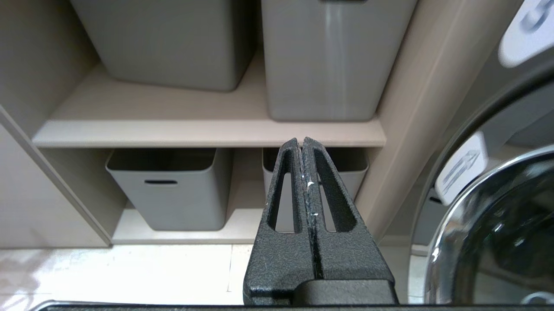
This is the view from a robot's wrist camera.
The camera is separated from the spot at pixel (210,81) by 0.674 metres.
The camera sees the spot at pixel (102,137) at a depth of 0.576 metres.
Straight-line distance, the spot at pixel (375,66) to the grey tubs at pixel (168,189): 0.560 metres.
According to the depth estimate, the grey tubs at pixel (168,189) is 0.714 metres from the camera.
